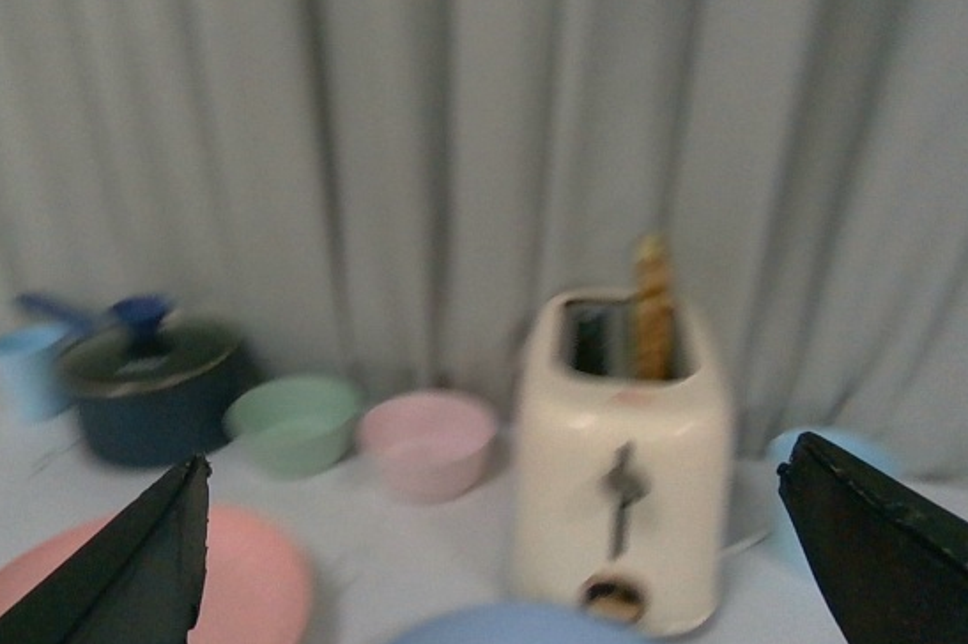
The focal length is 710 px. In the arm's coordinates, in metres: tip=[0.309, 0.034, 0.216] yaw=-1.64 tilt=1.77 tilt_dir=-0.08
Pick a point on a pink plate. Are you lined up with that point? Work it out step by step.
Pink plate: pixel (252, 627)
Spot straight below the gripper: below the image
Offset right in the image ≈ -0.123 m
Offset up in the image ≈ 0.287 m
Image right, in the arm's axes = (cos(yaw), sin(yaw)) = (cos(-1.64), sin(-1.64)) = (-0.069, -0.998)
Image up, in the arm's axes = (-sin(yaw), cos(yaw)) = (0.998, -0.069)
Move = offset right × image right + offset up × image up = -0.123 × (-0.069, -0.998) + 0.287 × (0.998, -0.069) = (0.295, 0.103) m
Goal = tip + move = (0.309, 0.034) + (0.295, 0.103) = (0.604, 0.137) m
Distance to move = √(0.295² + 0.103²) = 0.312 m
Lined up (within 0.02 m)? 0.312 ≥ 0.02, so no
